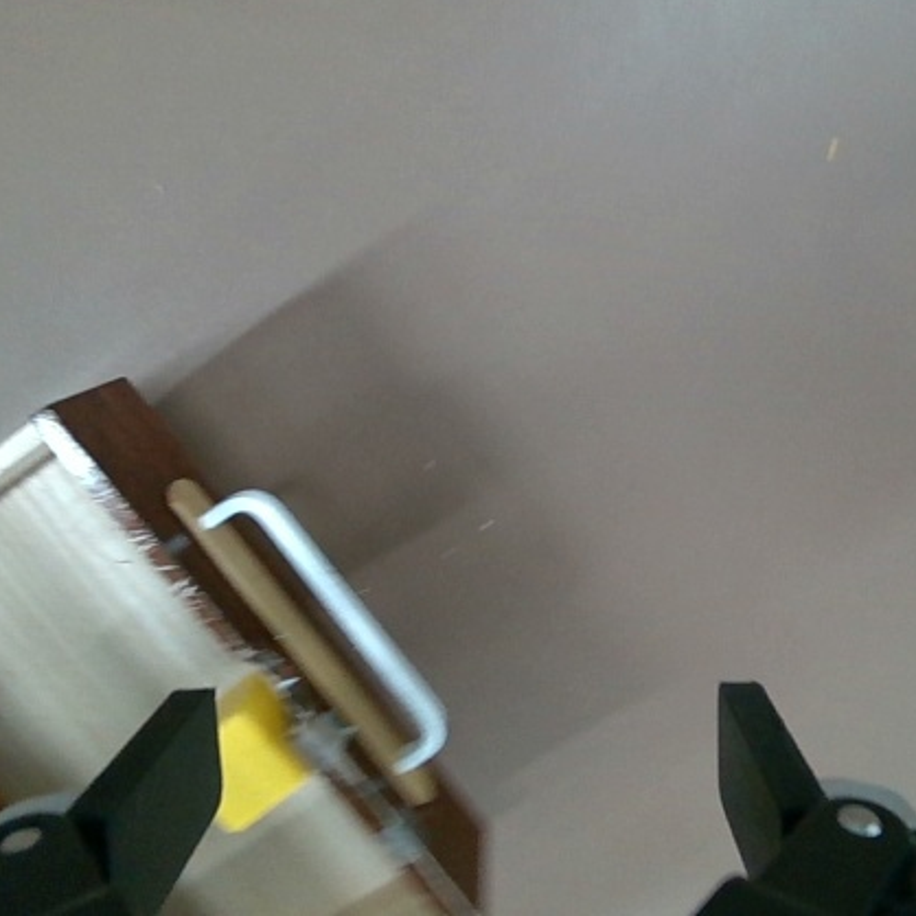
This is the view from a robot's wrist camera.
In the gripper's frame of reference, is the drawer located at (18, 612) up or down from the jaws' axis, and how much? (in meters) down by 0.087 m
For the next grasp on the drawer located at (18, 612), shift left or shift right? left
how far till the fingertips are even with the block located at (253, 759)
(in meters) approx. 0.229 m
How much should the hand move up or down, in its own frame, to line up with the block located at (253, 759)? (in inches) down by 5.7 in
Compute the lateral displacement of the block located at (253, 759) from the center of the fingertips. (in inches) left by 4.7 in
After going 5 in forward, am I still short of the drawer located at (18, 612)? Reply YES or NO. YES
